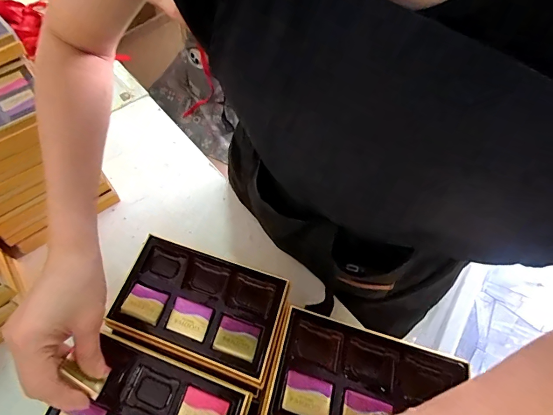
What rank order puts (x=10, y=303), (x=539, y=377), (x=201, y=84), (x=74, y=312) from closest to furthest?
(x=539, y=377), (x=74, y=312), (x=10, y=303), (x=201, y=84)

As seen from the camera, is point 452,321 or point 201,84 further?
point 201,84

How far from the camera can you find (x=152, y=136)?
69.3 cm

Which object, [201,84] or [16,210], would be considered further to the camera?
[201,84]

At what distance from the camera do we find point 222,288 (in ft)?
1.276

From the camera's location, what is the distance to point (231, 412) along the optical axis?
1.079 feet

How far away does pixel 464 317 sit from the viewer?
0.577 meters

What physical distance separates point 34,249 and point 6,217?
10.0 cm

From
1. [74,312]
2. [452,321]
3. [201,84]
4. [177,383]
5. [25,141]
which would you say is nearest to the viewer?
[74,312]

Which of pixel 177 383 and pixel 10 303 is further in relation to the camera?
pixel 10 303

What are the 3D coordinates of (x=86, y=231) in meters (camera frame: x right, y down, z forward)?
(-0.160, 0.020, 0.292)

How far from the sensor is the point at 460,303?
22.98 inches

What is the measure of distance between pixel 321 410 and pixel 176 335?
5.68 inches

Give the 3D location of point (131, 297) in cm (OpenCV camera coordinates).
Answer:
(-14.7, 8.9, 36.2)

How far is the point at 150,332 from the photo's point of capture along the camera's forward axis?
35.6 cm

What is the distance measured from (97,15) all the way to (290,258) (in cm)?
42.5

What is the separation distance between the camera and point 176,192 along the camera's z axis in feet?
2.086

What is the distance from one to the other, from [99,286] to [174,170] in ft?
1.296

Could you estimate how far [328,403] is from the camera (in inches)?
13.42

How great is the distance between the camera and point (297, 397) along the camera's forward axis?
342mm

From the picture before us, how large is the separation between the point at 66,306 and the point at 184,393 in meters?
0.137

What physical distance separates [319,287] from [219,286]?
23.8cm

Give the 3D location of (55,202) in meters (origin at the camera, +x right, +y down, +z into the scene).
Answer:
(-0.180, -0.004, 0.278)
